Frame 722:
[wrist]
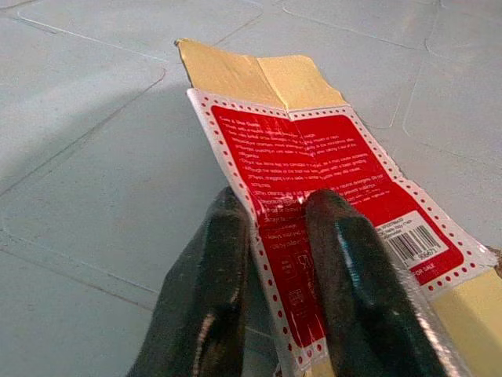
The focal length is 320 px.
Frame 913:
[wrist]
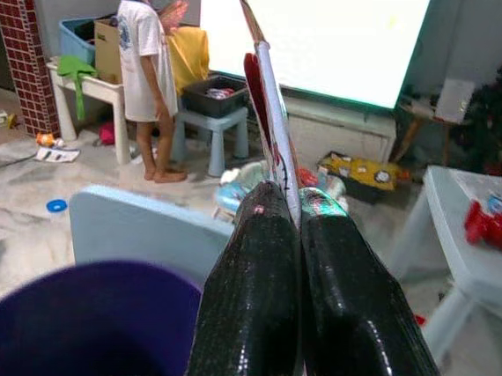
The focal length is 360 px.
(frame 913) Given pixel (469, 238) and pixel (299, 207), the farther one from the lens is pixel (469, 238).
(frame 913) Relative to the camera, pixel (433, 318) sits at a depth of 82.5 cm.
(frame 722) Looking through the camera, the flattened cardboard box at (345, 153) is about 13.4 cm away.
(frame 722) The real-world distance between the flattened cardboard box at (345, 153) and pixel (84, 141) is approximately 10.4 cm.
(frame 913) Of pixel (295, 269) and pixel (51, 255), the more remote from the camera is pixel (51, 255).
